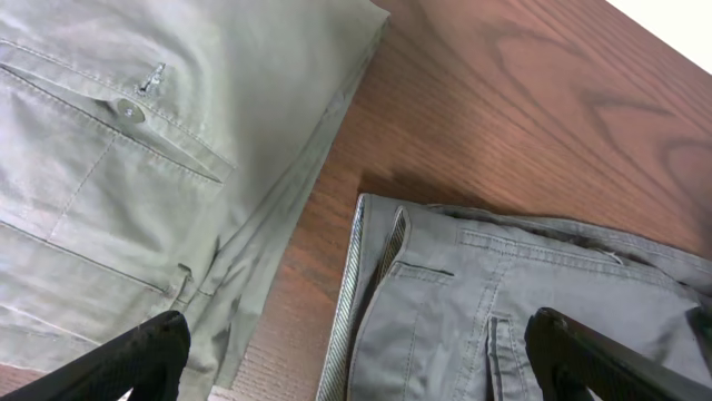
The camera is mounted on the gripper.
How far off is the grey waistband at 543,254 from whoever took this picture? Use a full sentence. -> From the viewpoint of this photo, the grey waistband at 543,254 is 284 millimetres away.
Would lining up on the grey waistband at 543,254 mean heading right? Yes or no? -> yes
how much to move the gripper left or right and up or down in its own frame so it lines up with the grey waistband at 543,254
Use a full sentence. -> The sideways and vertical offset from the gripper's axis to the grey waistband at 543,254 is 146 millimetres to the right and 91 millimetres down.
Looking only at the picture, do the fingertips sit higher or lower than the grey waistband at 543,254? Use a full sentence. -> The fingertips are lower in the picture.
